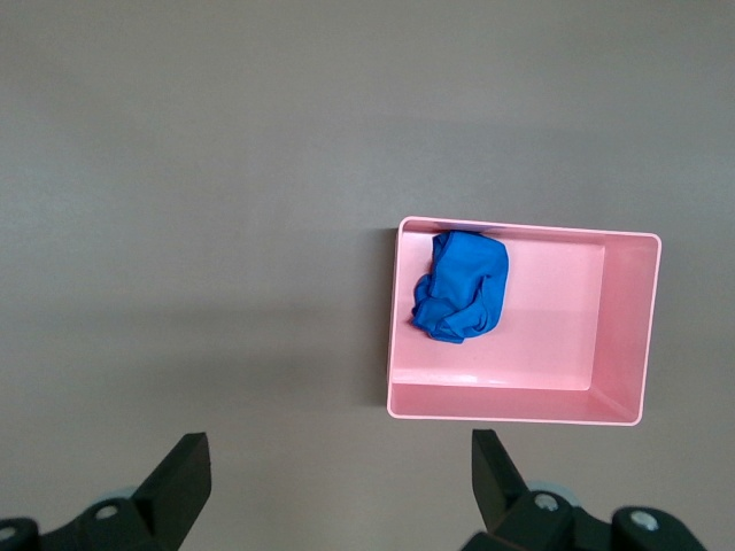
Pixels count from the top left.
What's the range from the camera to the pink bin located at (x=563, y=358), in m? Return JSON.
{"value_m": 0.648}
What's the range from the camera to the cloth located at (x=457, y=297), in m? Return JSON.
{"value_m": 0.585}
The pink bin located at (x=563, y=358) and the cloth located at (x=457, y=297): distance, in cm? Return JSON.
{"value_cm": 20.1}
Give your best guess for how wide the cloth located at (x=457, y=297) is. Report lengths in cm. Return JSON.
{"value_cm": 11.5}
